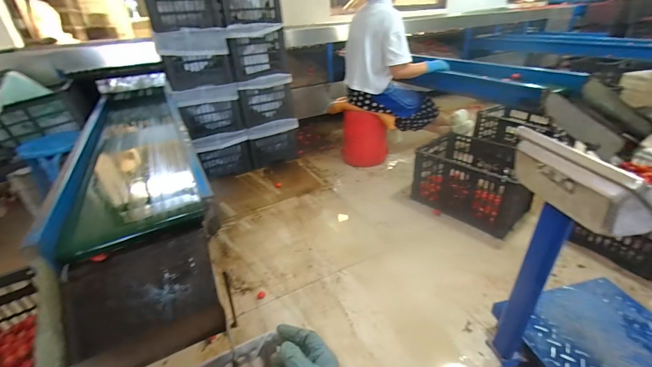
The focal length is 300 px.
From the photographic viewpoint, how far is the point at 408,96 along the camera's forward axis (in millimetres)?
1777

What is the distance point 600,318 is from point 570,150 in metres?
0.67

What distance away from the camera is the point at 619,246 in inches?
43.02

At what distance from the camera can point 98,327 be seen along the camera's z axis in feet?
1.91

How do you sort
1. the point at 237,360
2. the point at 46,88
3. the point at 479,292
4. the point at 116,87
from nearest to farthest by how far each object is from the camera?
the point at 237,360, the point at 479,292, the point at 46,88, the point at 116,87

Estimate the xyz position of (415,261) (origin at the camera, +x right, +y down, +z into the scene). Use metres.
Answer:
(0.358, 0.309, 1.189)

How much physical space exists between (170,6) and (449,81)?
147.1cm

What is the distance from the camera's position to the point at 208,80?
1709mm

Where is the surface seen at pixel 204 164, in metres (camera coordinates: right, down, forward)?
(-0.742, -0.117, 1.831)

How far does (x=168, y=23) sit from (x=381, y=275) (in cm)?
157.4

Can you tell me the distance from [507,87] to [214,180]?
167.9 centimetres

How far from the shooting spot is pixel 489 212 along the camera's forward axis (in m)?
1.29

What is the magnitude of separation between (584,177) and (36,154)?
196.7cm

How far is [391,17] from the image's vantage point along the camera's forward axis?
1437mm

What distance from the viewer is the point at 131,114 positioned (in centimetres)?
184.8

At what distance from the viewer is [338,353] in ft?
2.88

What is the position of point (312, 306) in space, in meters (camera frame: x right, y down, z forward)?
(-0.046, 0.422, 1.029)

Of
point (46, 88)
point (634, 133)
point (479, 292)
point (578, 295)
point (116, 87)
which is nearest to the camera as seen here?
point (578, 295)

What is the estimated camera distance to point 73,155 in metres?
0.99

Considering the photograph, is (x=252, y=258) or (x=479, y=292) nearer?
(x=479, y=292)

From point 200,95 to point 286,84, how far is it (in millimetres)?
520

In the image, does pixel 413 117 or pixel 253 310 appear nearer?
pixel 253 310

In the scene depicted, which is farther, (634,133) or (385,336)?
(634,133)
